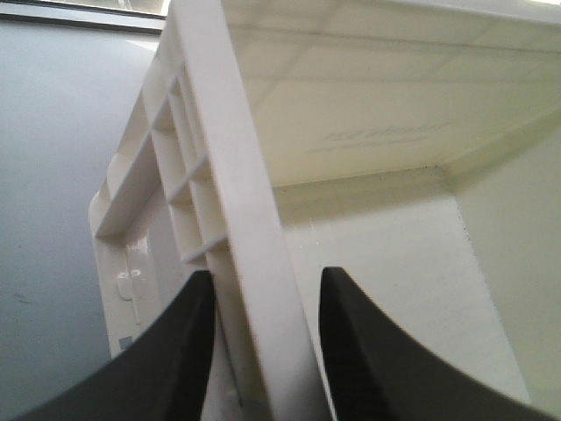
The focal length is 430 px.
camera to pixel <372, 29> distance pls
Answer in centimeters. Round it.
18 cm.
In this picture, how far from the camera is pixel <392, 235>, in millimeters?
394 mm.
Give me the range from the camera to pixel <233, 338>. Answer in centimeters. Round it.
8 cm.
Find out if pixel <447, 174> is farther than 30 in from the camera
No.
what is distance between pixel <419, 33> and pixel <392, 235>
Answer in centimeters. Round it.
23 cm.
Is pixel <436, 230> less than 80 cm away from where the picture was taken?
Yes.
